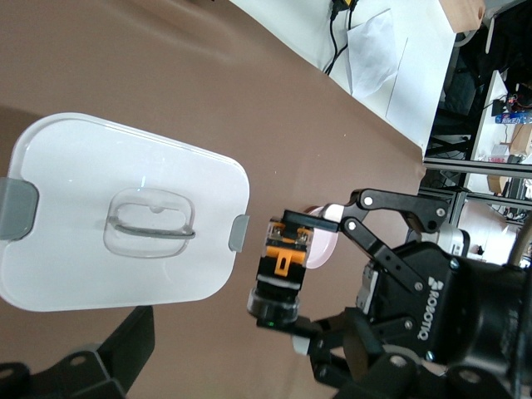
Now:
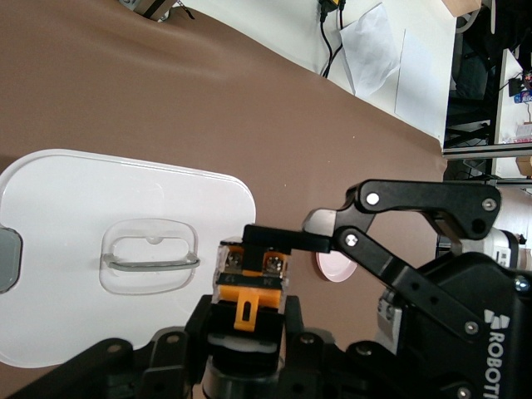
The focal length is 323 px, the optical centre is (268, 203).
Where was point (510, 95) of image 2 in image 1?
[492, 115]
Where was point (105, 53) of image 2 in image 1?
[123, 21]
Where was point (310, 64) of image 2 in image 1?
[315, 59]
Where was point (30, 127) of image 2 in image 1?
[44, 85]
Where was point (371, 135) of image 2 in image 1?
[361, 135]
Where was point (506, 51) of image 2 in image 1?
[496, 72]
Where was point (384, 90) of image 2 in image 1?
[379, 94]
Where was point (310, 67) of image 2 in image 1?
[314, 63]
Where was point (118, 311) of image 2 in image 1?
[116, 269]
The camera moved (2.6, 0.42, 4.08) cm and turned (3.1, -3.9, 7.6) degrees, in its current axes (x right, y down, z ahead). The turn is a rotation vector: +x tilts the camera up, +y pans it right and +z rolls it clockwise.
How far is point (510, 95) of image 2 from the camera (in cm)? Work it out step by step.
Same point in image 1: (492, 115)
Lens distortion: small
Corrected for the turn = (492, 115) rotated by (-3.1, 3.9, -7.6) degrees = (509, 98)
Disparity in y = 98 − 95 = 3 px, too small to triangulate
Depth by eye ≈ 181.8 cm
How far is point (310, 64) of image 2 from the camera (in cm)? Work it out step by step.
Same point in image 1: (315, 59)
Lens distortion: small
Corrected for the turn = (315, 59) rotated by (-3.1, 3.9, -7.6) degrees = (318, 72)
Disparity in x = 318 − 310 = 8 px, too small to triangulate
Depth by eye ≈ 79.9 cm
